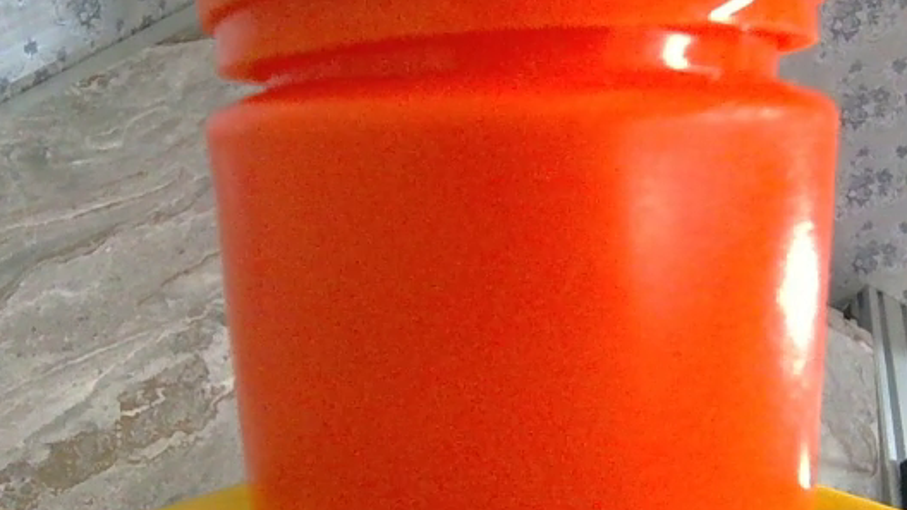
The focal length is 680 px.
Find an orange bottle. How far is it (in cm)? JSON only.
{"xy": [524, 174], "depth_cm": 4.5}
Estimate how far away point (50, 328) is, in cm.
38.0
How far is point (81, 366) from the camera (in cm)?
37.3
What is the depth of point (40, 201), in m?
0.430
